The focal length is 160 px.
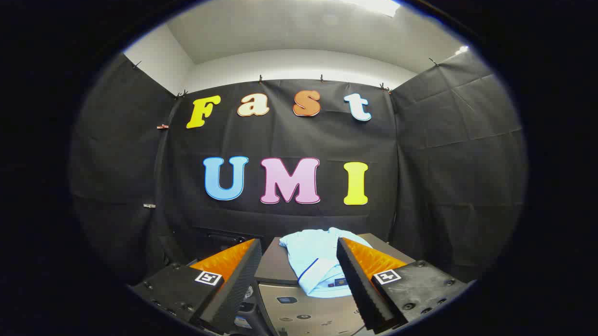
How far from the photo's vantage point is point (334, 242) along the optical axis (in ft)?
1.379

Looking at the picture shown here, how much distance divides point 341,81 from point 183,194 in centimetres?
151.5

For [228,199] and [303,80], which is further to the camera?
[303,80]

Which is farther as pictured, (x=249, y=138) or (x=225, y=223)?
(x=249, y=138)

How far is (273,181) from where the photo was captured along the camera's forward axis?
0.913 meters

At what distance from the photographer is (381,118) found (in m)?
1.003

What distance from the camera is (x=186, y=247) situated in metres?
0.751

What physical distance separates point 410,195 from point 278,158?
87.9cm

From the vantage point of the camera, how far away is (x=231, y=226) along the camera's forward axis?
824 millimetres

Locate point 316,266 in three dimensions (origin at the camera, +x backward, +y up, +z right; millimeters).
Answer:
(-296, -261, 40)

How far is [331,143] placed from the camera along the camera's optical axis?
96.8 centimetres

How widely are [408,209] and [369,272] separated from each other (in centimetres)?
98.9

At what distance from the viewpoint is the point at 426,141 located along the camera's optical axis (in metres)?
0.735

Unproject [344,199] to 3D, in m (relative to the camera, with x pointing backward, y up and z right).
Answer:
(-0.904, -0.216, 0.271)

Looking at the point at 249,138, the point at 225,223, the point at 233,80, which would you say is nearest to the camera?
the point at 225,223

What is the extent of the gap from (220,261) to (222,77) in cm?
162.1

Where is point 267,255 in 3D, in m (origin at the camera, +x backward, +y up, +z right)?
(-0.379, -0.283, -0.091)

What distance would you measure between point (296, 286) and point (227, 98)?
1.315 metres

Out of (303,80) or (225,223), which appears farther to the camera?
(303,80)

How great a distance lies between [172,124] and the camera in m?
0.975

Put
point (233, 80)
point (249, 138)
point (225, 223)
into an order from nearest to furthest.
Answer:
point (225, 223)
point (249, 138)
point (233, 80)

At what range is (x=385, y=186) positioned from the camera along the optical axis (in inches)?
36.25

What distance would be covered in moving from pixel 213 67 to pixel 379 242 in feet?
6.908
